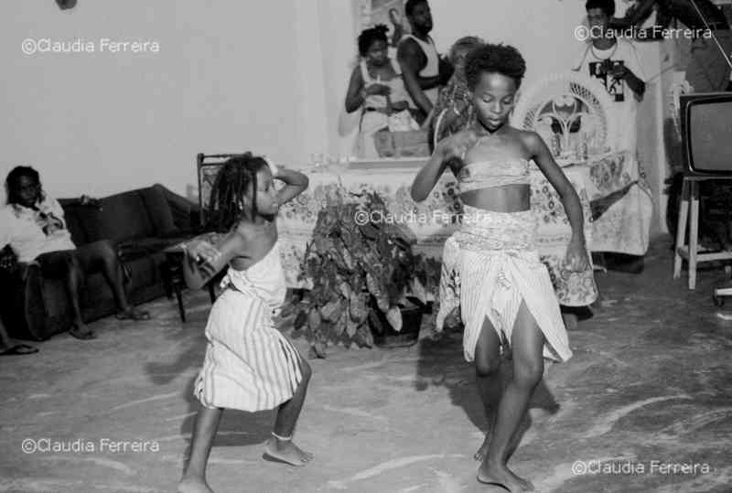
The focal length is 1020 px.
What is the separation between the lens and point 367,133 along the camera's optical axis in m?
8.38

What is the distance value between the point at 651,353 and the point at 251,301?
101 inches

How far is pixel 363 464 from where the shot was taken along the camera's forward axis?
14.2 feet

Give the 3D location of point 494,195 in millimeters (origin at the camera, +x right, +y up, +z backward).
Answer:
(506, 202, -4027)

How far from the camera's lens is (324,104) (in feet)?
34.8

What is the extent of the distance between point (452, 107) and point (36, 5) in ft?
12.1

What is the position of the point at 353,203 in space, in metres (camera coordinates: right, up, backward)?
(-0.07, 0.26, -6.17)

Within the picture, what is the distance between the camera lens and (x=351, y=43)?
10.2 meters

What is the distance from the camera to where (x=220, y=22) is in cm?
987

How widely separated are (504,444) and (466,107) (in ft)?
10.4

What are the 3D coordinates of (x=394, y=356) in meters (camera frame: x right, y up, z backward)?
(0.17, -0.64, -6.01)

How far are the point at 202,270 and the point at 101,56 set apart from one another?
544 cm

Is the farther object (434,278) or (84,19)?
(84,19)

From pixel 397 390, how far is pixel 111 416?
4.89 feet

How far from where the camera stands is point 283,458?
432 cm

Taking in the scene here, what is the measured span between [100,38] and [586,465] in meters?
6.11

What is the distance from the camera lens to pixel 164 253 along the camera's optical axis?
321 inches

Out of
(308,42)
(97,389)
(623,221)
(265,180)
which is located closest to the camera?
(265,180)

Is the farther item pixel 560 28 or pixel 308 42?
pixel 308 42

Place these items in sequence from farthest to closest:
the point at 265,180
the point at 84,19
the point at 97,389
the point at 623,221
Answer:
the point at 84,19, the point at 623,221, the point at 97,389, the point at 265,180

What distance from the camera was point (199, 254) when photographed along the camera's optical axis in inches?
147

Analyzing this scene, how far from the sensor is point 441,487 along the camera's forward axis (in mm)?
4004

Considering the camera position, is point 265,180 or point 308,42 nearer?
point 265,180
